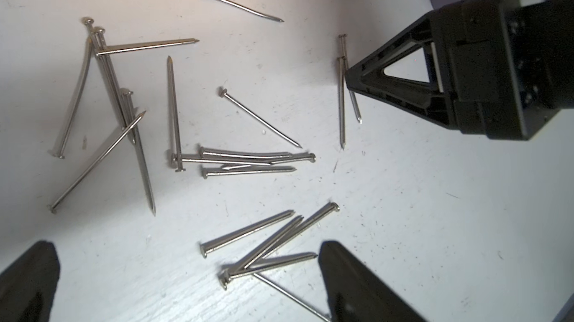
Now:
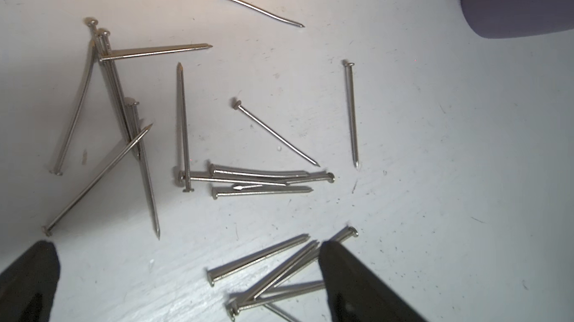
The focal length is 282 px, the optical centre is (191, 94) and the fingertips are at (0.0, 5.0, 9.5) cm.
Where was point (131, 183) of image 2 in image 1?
[128, 165]
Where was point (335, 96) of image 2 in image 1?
[314, 83]
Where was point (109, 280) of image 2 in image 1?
[109, 254]
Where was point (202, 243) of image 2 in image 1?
[195, 219]
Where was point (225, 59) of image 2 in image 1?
[211, 52]
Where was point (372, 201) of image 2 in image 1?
[352, 179]
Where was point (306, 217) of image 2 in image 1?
[290, 194]
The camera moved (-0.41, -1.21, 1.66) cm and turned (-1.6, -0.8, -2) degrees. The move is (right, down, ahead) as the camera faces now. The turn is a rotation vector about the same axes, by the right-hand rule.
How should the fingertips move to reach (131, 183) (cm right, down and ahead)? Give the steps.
Match in image 1: (128, 165)
Lens distortion: small
With the camera's turn undone = (128, 165) rotated by (1.6, 0.8, 2) degrees = (130, 154)
Parallax in y = 154 - 183 = -29 px
Pixels from centre = 154 - 94 = 60 px
Depth = (focal length * move down - pixels from centre * move ahead) / parallax = (282 * (-1.21) - 60 * 1.66) / (-29) = (-341.22 - 99.6) / (-29) = -440.82 / (-29) = 15.2 cm
Right of the camera ~ -3.2 cm
Down from the camera ~ 4.5 cm
From the fingertips = (right, down, depth) - fingertips = (-3.2, 4.5, 15.2) - (0.0, 5.0, 9.5) = (-3.2, -0.5, 5.7) cm
Between the fingers? no
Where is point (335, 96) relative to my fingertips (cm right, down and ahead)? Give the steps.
Match in image 1: (314, 83)
Lens distortion: small, but non-square pixels can throw off triangulation
Depth by eye ~ 21.5 cm
Right of the camera = (x - centre x) * depth / focal length = (335 - 191) * 21.5 / 282 = 11.0 cm
Down from the camera = (y - centre y) * depth / focal length = (96 - 94) * 21.5 / 282 = 0.2 cm
From the fingertips = (right, down, depth) - fingertips = (11.0, 0.2, 21.5) - (0.0, 5.0, 9.5) = (11.0, -4.8, 12.0) cm
Between the fingers? no
